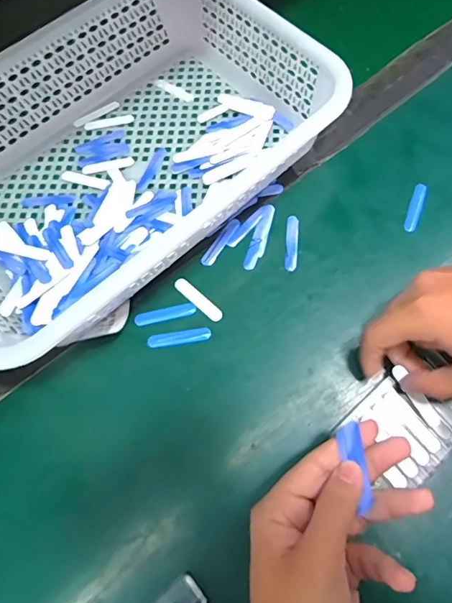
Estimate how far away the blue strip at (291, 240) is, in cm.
41.0
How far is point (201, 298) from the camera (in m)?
0.388
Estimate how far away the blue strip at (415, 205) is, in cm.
42.1
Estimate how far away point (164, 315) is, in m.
0.385
